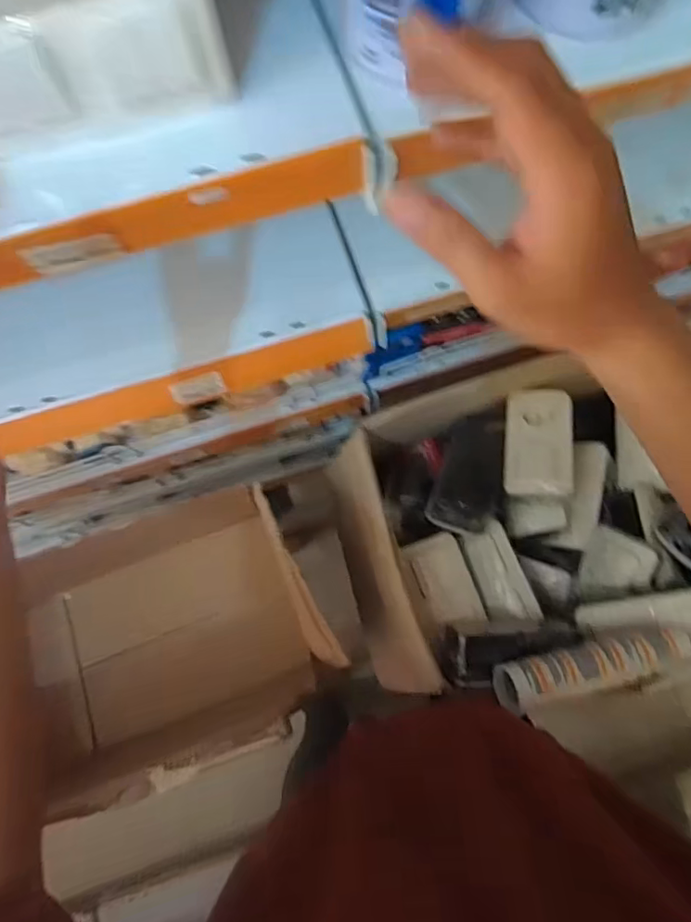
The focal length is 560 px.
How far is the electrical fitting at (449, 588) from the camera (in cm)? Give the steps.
Endpoints: (426, 537), (465, 631)
Real size ≈ 12.4 cm
Size in pixels = √((465 − 426)² + (631 − 537)²) = 102 px
Distance from the camera = focal length × real size ÷ size in pixels = 560 × 12.4 ÷ 102 = 68.1 cm
